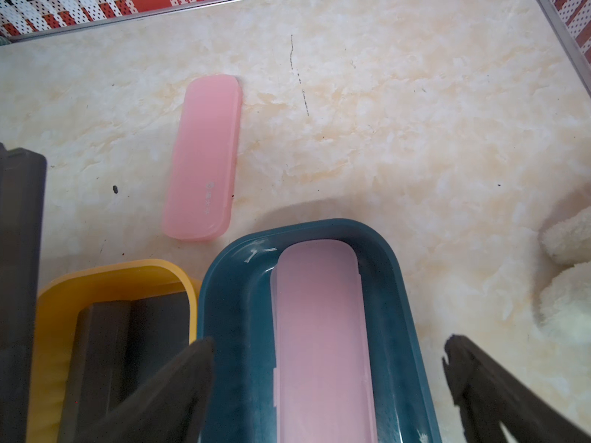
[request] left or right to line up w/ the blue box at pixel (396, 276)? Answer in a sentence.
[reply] From the hand's current position, the blue box at pixel (396, 276) is to the right.
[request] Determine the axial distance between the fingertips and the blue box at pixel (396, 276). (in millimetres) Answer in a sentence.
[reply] In the pointing direction, the distance still to close between the jaws and the blue box at pixel (396, 276) is 100 mm.
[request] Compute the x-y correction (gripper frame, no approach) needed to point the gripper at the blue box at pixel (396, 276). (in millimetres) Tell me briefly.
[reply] It's 52 mm right and 43 mm down.
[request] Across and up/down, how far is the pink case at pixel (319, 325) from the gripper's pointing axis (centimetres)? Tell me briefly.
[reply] Go 1.1 cm left and 8.9 cm down.
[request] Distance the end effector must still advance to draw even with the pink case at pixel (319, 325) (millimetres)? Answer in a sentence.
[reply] Counting only the direction the gripper points, the pink case at pixel (319, 325) is ahead of the jaw tips by 94 mm.
